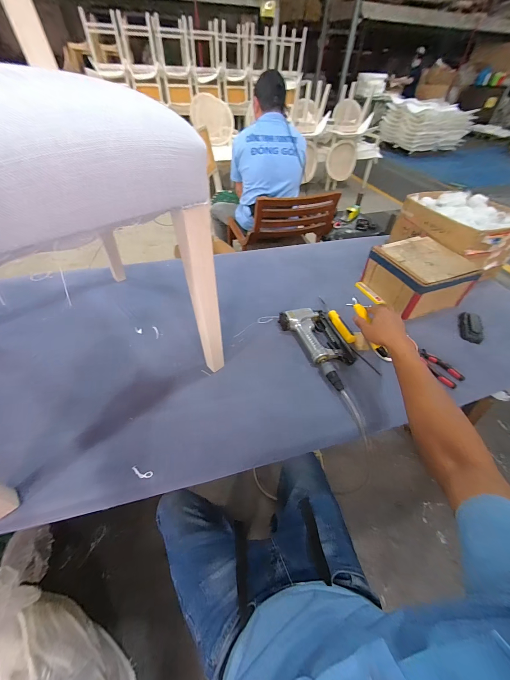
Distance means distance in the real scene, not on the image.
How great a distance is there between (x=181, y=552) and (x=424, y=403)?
1.955 feet

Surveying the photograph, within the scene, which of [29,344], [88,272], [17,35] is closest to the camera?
[17,35]

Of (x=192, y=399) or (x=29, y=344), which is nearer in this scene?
(x=192, y=399)

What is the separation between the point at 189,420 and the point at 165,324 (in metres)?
0.297

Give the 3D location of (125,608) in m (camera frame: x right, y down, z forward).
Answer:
(-0.438, 0.907, 0.873)

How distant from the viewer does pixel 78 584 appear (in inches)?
35.98

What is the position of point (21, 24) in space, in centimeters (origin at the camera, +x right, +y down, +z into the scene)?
(-40.9, -55.2, 45.3)

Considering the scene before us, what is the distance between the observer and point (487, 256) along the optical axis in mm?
821

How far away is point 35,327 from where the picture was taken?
0.700 metres

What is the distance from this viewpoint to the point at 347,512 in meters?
1.125

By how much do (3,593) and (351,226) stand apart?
7.550ft

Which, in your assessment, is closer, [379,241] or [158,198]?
[158,198]

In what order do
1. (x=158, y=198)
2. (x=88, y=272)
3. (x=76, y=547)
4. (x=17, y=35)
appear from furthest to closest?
(x=76, y=547), (x=88, y=272), (x=17, y=35), (x=158, y=198)

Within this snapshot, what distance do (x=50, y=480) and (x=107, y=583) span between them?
78.1 cm

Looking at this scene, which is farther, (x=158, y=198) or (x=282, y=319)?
(x=282, y=319)

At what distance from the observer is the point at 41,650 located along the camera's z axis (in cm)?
56.4

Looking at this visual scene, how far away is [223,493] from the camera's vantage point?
1214 mm

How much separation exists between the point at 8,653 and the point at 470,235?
153.8 centimetres

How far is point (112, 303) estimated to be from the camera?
78.6 cm

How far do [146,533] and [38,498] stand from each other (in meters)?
0.754

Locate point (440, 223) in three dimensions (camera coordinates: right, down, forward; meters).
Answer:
(0.588, -0.368, 0.822)

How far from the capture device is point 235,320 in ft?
2.412

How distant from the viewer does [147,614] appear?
2.823 ft
